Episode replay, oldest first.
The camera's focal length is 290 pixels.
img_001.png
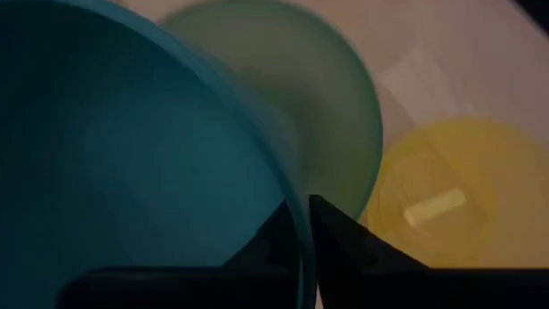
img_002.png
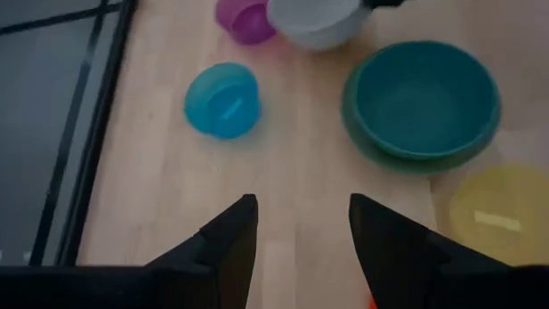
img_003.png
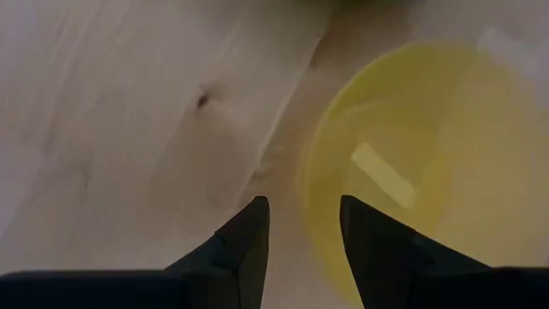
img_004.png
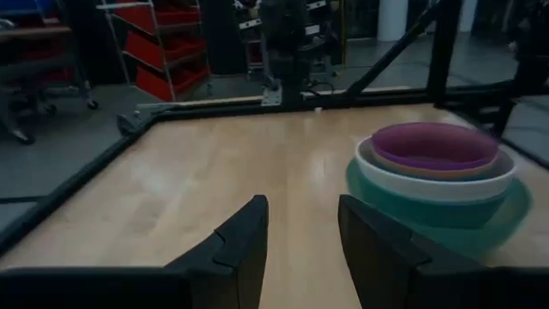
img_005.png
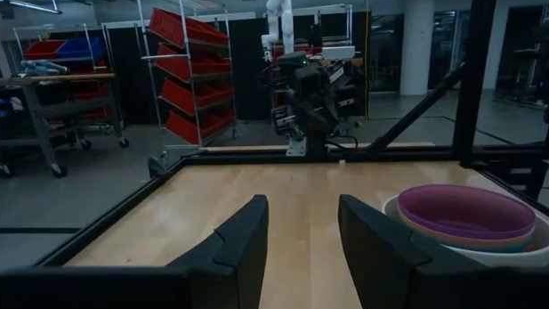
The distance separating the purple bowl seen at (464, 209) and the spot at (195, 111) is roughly 2.85 m.
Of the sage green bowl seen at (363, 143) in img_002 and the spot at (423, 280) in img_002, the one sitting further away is the sage green bowl seen at (363, 143) in img_002.
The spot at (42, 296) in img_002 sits 0.04 m from the camera.
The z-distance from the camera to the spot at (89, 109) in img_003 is 0.13 m.
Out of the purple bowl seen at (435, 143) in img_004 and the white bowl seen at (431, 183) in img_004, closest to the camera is the white bowl.
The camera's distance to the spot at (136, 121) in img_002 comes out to 0.52 m.
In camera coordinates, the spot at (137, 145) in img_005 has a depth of 4.01 m.
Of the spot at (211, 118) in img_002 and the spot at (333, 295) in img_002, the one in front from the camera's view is the spot at (333, 295) in img_002.
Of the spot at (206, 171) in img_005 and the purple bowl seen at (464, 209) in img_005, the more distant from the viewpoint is the spot at (206, 171) in img_005.
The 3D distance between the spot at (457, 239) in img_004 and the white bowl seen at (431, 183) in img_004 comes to 0.06 m.
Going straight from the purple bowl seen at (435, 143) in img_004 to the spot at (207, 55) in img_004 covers 3.78 m.
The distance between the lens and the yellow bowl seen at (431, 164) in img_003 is 0.17 m.
